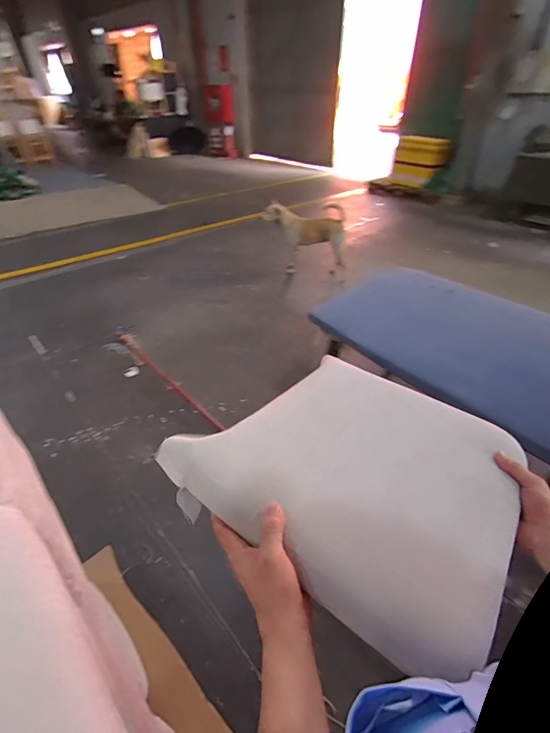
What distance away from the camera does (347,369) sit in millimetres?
760

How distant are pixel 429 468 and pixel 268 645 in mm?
330

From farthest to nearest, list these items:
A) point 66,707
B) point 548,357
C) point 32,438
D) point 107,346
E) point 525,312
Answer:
point 107,346
point 32,438
point 525,312
point 548,357
point 66,707

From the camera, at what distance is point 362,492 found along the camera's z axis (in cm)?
51.0

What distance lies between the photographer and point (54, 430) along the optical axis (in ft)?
6.672

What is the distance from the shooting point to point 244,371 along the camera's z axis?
2257 millimetres

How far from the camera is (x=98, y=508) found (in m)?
1.643

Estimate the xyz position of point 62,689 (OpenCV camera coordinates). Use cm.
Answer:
(-16.0, 24.3, 27.8)

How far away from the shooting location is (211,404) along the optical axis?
2099 mm

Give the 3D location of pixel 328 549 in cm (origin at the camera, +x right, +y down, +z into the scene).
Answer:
(6.2, 21.3, 43.1)

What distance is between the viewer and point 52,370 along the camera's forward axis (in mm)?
2425

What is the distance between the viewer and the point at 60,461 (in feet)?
6.009

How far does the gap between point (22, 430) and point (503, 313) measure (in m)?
2.383

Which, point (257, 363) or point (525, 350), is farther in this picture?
point (257, 363)

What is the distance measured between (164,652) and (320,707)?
3.238 feet

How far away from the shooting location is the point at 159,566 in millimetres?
1453

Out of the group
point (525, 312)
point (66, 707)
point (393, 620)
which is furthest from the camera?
point (525, 312)

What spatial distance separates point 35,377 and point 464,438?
2.561 m

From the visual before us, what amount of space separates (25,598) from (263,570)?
0.219m

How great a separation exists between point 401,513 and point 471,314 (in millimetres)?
1167

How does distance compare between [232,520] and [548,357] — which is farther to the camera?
[548,357]

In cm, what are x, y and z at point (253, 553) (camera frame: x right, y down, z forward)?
(-2.5, 21.8, 43.2)

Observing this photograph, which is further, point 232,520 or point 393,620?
point 232,520
